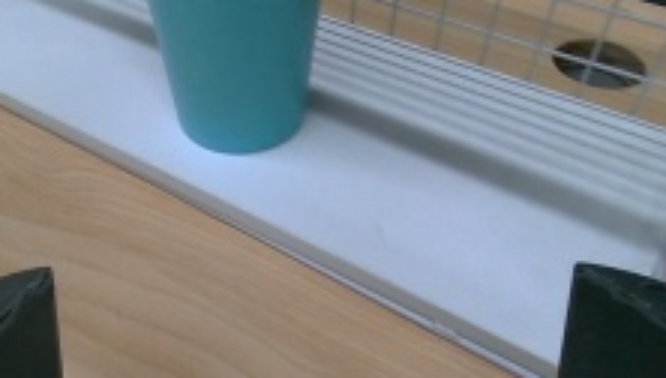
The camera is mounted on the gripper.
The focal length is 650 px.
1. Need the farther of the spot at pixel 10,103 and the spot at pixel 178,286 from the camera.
The spot at pixel 10,103.
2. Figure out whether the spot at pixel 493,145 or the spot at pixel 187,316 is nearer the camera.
The spot at pixel 187,316.
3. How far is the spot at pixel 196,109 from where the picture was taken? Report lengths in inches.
11.3 in.
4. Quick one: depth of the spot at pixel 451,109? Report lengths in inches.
13.4 in.
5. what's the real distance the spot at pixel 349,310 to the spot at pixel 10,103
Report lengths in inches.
8.4 in.
